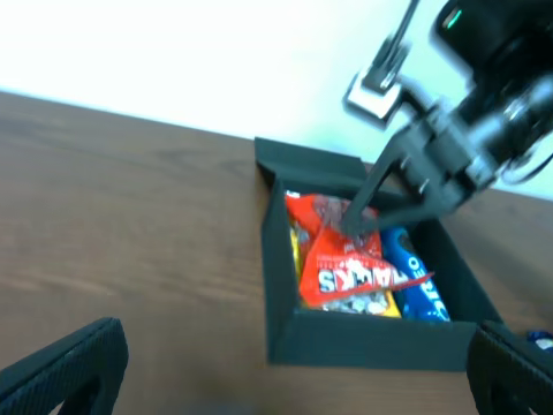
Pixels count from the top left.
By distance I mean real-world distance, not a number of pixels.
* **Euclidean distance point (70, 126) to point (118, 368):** 0.537 m
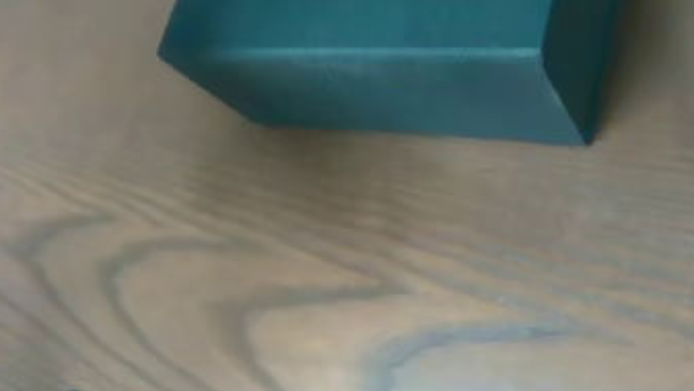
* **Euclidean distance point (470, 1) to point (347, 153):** 0.133 m
